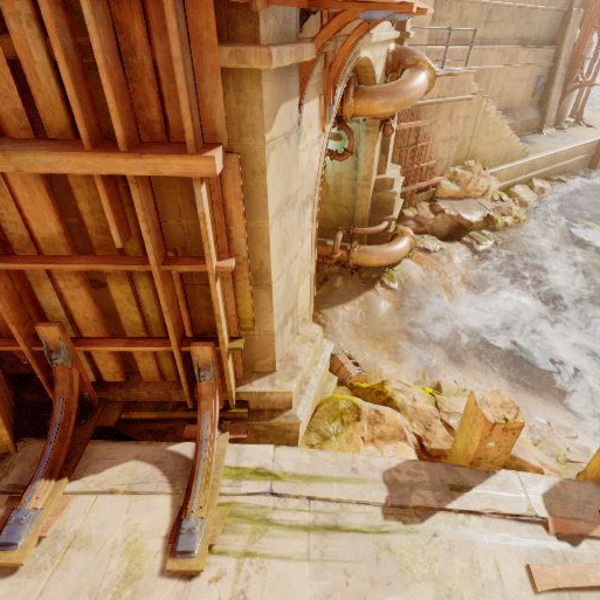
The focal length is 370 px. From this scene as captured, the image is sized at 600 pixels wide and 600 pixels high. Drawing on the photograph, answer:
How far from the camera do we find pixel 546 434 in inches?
254

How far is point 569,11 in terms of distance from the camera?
1562 centimetres

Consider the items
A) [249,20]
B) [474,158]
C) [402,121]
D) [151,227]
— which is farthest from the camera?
[474,158]

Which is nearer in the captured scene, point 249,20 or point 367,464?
point 249,20

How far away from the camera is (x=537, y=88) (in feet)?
55.9

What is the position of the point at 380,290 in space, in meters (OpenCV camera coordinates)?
(2.08, -0.26, 9.45)

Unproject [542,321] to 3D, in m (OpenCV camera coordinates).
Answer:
(6.63, 0.56, 9.88)

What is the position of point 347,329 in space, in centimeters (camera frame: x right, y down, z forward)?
(111, 64, 851)

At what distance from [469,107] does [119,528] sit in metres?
13.1

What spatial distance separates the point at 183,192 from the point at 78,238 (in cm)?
99

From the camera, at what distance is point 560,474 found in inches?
213

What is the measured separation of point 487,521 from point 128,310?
400cm

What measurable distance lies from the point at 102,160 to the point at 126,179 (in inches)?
15.2

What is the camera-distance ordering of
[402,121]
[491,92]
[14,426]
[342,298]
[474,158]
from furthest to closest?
[491,92] > [474,158] > [402,121] > [342,298] > [14,426]

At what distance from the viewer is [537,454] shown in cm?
549

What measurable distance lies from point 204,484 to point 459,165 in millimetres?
12543

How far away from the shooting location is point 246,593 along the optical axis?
118 inches

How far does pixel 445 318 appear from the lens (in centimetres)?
922

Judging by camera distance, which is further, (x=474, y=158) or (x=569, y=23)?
(x=569, y=23)

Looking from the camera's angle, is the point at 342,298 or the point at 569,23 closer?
the point at 342,298

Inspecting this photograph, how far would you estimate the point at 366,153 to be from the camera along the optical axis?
7.96 m

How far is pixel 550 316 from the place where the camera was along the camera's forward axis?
10019 millimetres

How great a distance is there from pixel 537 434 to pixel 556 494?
9.13 feet
